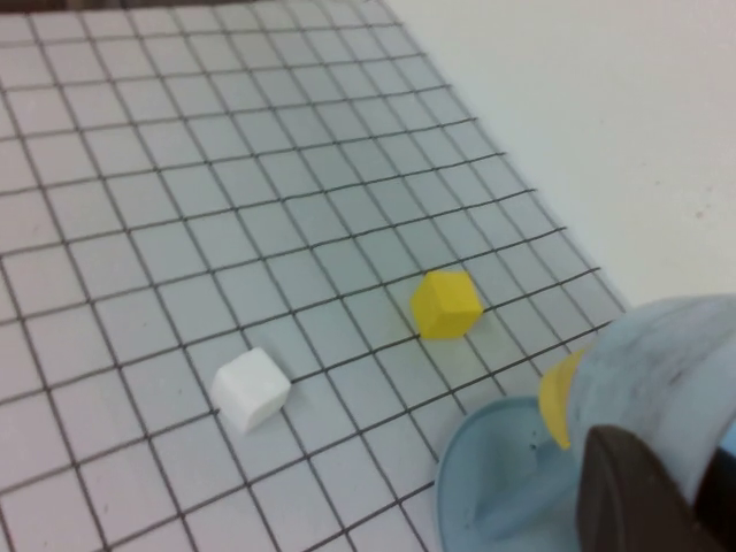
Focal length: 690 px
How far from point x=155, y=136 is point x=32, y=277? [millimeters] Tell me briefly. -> The distance is about 163 mm.
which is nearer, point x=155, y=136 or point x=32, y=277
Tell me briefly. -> Point x=32, y=277 sits closer.
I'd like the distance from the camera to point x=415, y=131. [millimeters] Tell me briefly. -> Depth: 666 mm.
